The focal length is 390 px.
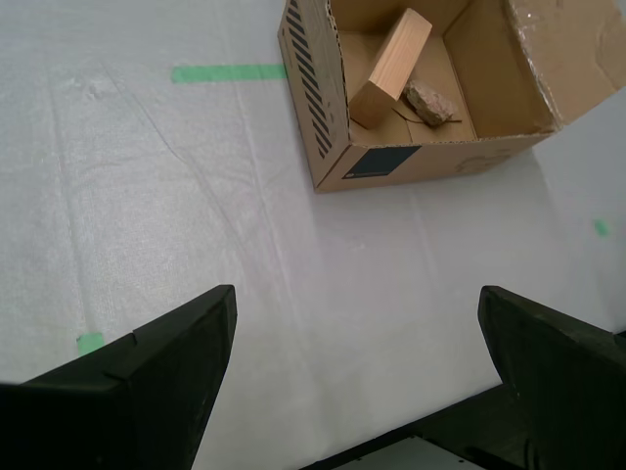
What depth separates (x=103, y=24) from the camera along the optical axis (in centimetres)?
37.7

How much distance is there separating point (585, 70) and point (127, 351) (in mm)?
461

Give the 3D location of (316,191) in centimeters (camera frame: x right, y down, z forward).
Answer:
(-0.5, -4.9, 40.3)

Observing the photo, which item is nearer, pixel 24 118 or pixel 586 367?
pixel 586 367

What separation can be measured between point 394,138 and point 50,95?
34.7 centimetres

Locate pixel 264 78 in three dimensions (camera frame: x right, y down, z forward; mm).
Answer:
(-62, -175, 420)

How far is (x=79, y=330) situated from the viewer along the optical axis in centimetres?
30.6

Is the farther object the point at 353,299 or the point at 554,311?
the point at 353,299

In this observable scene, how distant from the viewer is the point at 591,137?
1.851ft

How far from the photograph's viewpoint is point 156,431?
0.065 meters

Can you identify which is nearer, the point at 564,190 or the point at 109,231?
the point at 109,231

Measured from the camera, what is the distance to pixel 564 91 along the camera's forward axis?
38.0cm

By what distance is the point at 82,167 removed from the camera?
337mm

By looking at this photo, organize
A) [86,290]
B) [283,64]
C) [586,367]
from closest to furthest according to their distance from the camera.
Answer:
[586,367] → [86,290] → [283,64]

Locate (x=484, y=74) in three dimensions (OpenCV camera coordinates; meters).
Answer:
(0.197, -0.197, 0.457)

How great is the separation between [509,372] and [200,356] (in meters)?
0.072

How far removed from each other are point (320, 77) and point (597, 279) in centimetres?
44.4

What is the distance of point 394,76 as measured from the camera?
38.6 centimetres

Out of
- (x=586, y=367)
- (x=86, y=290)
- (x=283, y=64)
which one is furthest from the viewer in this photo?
(x=283, y=64)

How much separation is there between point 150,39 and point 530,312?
436 millimetres

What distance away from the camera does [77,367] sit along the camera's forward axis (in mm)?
60

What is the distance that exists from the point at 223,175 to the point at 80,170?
124mm

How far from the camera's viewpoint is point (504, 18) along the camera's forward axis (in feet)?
1.370
